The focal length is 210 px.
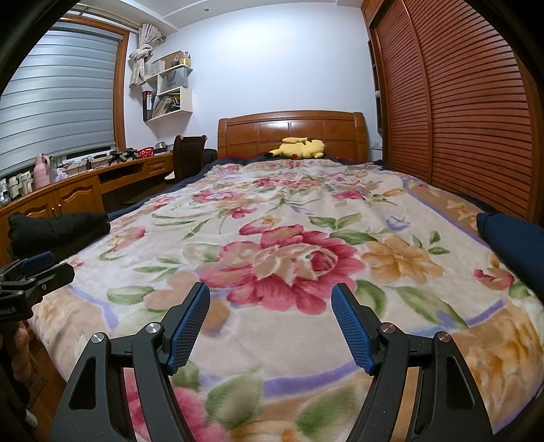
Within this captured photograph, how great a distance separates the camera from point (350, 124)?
5.383ft

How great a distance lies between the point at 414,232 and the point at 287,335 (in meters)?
0.333

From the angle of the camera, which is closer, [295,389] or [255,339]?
[295,389]

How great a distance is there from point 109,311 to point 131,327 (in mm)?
60

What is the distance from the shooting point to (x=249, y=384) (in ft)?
0.455

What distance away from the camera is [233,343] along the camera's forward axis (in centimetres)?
18.4

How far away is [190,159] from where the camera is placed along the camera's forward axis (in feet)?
5.373

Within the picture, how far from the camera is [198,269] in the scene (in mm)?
331

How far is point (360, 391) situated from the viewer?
11.9cm

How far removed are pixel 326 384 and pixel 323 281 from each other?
0.152 metres

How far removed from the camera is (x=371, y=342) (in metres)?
0.065

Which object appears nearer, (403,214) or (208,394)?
(208,394)

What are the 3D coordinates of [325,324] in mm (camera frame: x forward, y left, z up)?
(198, -59, -98)

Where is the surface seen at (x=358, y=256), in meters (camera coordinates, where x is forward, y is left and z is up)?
(0.314, -0.144, -0.043)

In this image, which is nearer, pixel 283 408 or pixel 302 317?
pixel 283 408

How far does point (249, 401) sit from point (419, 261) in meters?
0.303

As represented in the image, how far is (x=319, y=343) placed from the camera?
17.5cm
